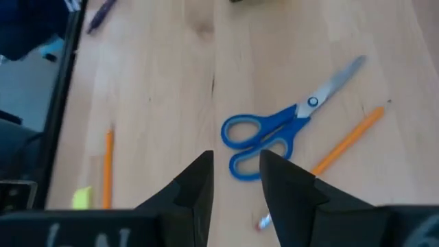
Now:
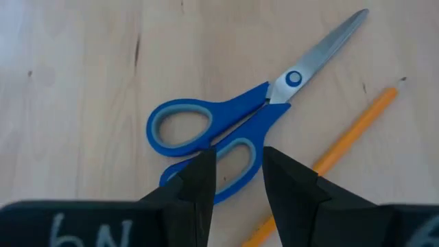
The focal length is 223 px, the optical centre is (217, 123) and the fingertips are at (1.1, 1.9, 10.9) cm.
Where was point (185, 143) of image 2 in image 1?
[244, 141]
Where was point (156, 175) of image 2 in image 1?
[226, 159]
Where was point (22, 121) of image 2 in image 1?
[146, 127]
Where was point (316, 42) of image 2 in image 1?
[328, 78]
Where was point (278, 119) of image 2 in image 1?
[303, 127]
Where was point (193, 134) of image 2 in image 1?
[249, 135]
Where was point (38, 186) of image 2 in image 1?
[153, 166]
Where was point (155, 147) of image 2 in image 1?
[226, 142]
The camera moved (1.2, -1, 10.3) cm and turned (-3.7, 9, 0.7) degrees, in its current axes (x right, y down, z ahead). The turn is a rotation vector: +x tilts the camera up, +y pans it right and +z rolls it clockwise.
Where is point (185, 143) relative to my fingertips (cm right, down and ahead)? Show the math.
In image 1: (244, 141)
Lens distortion: small
Without the rotation = (244, 141) rotated by (3.7, -9, -0.7) degrees = (209, 126)
Disparity in x = 209 − 185 = 24 px
Pixels from centre = 209 − 217 = -8 px
Depth = (focal length × move right − pixels from centre × move ahead) ÷ disparity = (223 × 1.2 − (-8) × 10.3) ÷ 24 = (267.6 − (-82.4)) ÷ 24 = 350 ÷ 24 = 14.6 cm
Right of the camera = (x − centre x) × depth ÷ focal length = (185 − 217) × 14.6 ÷ 223 = -2.1 cm
Down from the camera = (y − centre y) × depth ÷ focal length = (143 − 123) × 14.6 ÷ 223 = 1.3 cm
Offset = (right, down, depth) − fingertips = (-2.1, 1.3, 14.6) − (1.1, 1.9, 10.9) = (-3.2, -0.6, 3.7) cm
Between the fingers? no
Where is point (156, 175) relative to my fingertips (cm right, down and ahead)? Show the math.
In image 1: (226, 159)
Lens distortion: small
Without the rotation = (226, 159) rotated by (3.7, -9, -0.7) degrees = (191, 145)
Disparity in x = 191 − 156 = 35 px
Pixels from centre = 191 − 217 = -26 px
Depth = (focal length × move right − pixels from centre × move ahead) ÷ disparity = (223 × 1.2 − (-26) × 10.3) ÷ 35 = (267.6 − (-267.8)) ÷ 35 = 535.4 ÷ 35 = 15.3 cm
Right of the camera = (x − centre x) × depth ÷ focal length = (156 − 217) × 15.3 ÷ 223 = -4.2 cm
Down from the camera = (y − centre y) × depth ÷ focal length = (175 − 123) × 15.3 ÷ 223 = 3.6 cm
Offset = (right, down, depth) − fingertips = (-4.2, 3.6, 15.3) − (1.1, 1.9, 10.9) = (-5.3, 1.7, 4.4) cm
Between the fingers? no
